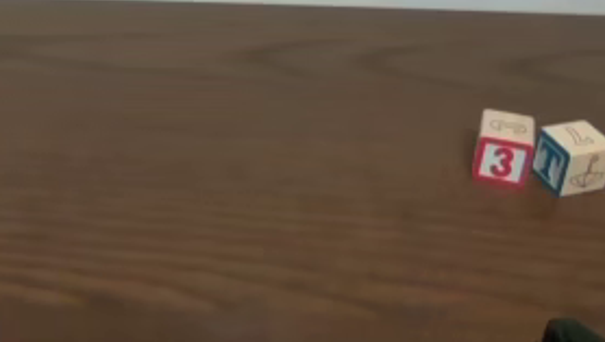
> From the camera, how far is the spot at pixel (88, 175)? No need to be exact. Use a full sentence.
The spot at pixel (88, 175) has a depth from the camera of 0.41 m.
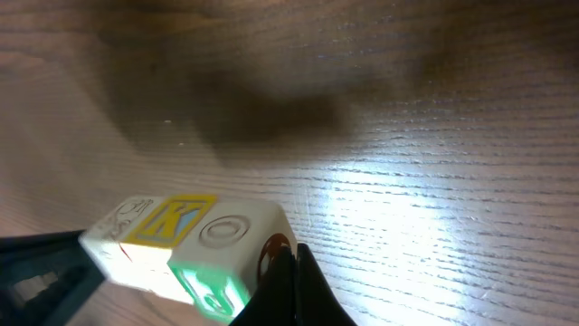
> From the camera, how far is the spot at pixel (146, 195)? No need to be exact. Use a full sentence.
The spot at pixel (146, 195) has a depth from the camera of 0.23 m.
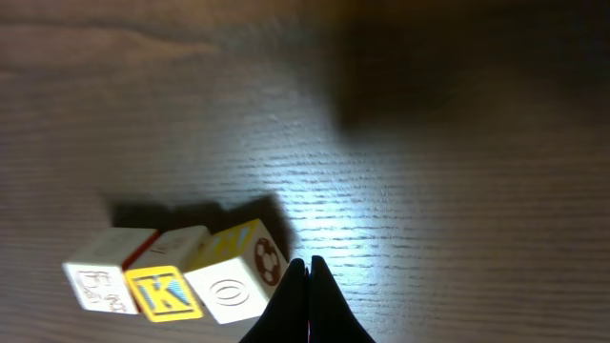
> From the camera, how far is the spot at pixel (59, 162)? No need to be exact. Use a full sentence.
The spot at pixel (59, 162) has a depth from the camera of 0.16 m.
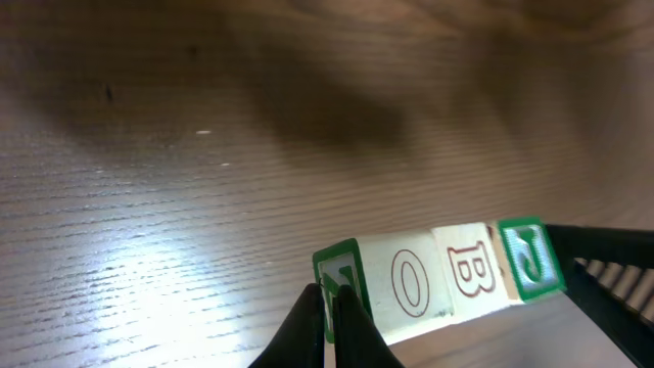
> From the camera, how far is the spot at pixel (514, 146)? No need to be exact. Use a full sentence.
The spot at pixel (514, 146) has a depth from the camera of 0.25 m.
